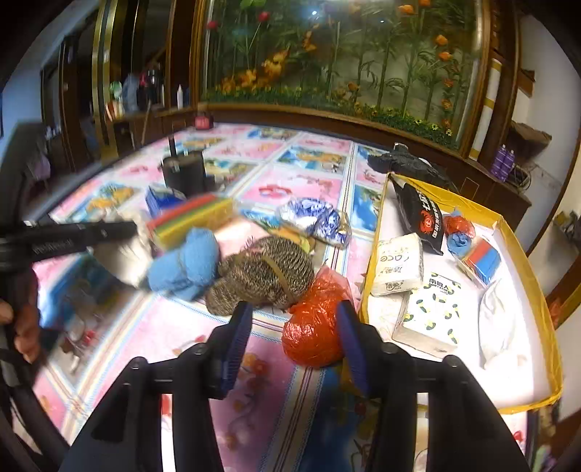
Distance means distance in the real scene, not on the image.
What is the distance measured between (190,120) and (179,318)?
133.2cm

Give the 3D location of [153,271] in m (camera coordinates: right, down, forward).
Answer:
(-0.117, 0.017, 0.162)

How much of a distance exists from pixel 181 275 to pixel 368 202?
272 mm

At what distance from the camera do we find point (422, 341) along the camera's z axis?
140mm

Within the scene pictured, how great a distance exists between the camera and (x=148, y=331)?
0.134m

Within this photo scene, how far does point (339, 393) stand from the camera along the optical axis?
132 mm

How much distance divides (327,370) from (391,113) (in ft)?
4.494

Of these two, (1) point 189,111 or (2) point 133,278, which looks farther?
(1) point 189,111

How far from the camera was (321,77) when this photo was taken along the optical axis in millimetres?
995

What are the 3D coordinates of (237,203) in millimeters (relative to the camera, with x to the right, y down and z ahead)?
(-72, -58, 277)

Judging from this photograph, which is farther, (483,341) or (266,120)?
(266,120)

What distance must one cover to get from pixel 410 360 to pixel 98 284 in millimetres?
225

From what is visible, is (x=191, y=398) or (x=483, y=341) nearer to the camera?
(x=191, y=398)

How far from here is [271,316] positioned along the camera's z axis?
0.551 ft

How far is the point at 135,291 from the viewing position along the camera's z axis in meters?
0.155

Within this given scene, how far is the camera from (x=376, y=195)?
35.1cm

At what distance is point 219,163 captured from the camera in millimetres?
371

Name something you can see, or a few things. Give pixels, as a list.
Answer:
- gold-rimmed box [528,261]
- blue towel [189,267]
- speckled roll [261,272]
